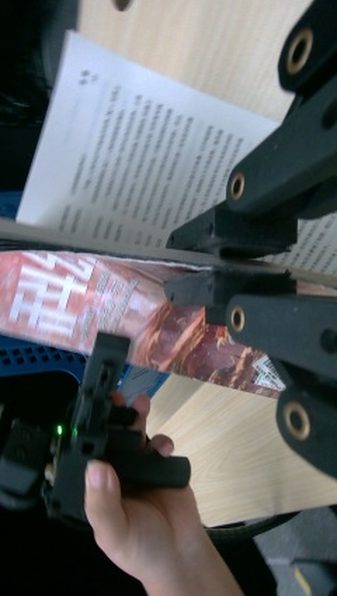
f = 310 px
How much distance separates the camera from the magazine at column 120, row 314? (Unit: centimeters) About 20.6 cm.
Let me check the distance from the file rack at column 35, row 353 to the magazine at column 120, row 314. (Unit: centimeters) About 37.1 cm.
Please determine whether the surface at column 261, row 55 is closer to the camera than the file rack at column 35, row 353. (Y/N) Y.
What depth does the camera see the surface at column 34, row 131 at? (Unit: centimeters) About 154.1 cm.
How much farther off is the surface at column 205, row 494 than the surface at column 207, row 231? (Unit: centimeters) About 39.3 cm.
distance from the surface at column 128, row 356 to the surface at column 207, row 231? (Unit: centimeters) About 15.3 cm.
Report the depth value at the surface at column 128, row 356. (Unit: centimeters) About 21.5 cm.
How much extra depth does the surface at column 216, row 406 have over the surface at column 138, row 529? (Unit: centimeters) About 17.4 cm.
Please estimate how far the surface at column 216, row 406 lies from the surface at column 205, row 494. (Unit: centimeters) About 18.3 cm.
